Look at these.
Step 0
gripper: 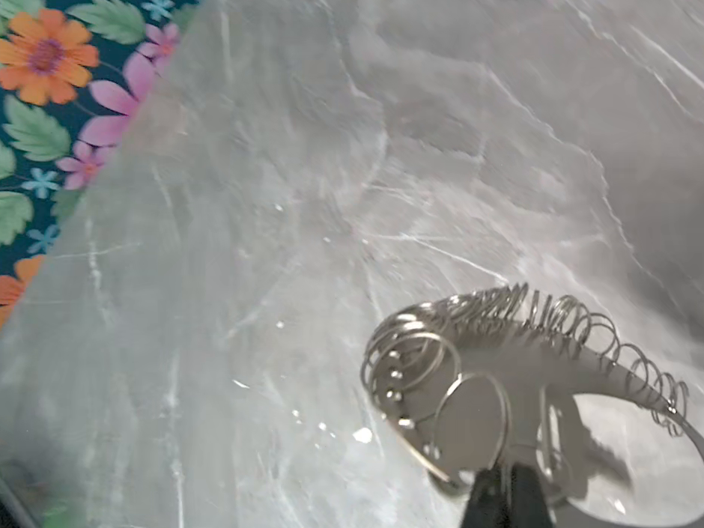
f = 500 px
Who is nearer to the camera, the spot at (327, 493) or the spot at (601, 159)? The spot at (601, 159)
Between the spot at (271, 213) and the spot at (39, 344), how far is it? 29.1 cm
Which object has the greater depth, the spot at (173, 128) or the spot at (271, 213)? The spot at (173, 128)
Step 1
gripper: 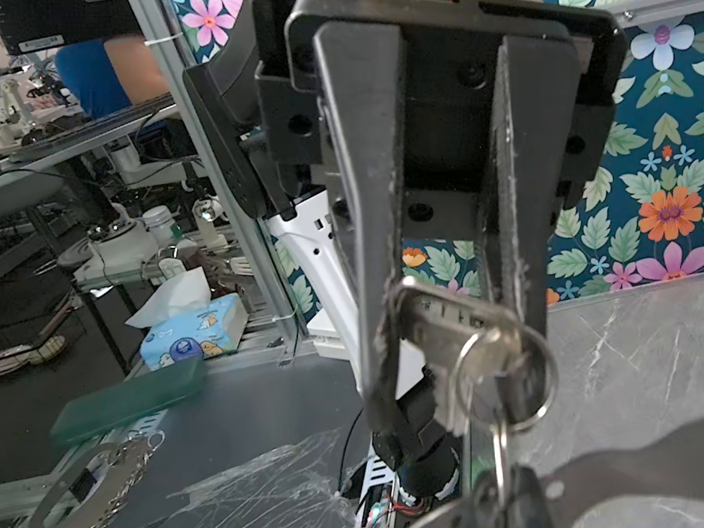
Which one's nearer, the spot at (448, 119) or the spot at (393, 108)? The spot at (393, 108)
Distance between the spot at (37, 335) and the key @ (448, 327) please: 340.6 cm
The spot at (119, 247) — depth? 130.7 cm
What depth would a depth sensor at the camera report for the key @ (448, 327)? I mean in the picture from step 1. 9.2 cm
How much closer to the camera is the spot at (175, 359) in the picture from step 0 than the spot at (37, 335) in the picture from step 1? 263.0 cm
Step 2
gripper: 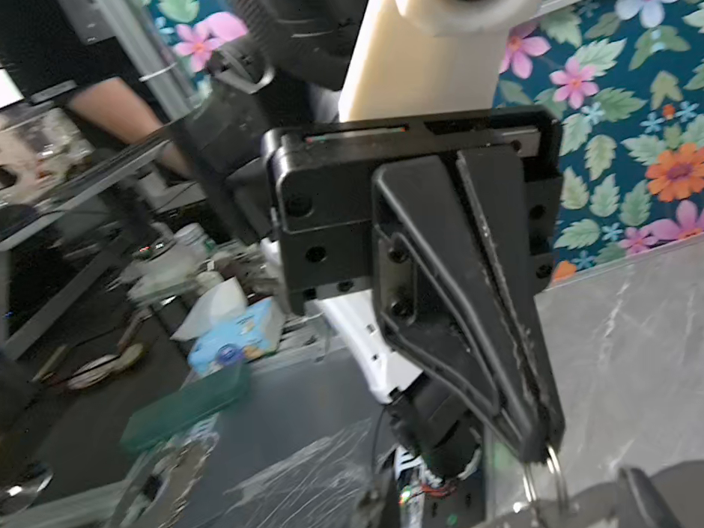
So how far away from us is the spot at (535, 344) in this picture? 12.1 cm
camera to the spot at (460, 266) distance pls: 13.1 cm
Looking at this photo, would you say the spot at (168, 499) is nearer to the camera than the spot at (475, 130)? No
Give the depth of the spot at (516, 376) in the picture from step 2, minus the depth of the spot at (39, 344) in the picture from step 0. -51.9 cm
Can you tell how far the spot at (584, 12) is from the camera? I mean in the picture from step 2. 59.4 cm
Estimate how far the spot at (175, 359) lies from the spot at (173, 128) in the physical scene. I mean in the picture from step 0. 25.8 cm
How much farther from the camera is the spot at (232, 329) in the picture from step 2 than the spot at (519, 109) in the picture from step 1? 90.7 cm
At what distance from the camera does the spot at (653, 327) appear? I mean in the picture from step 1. 62.7 cm
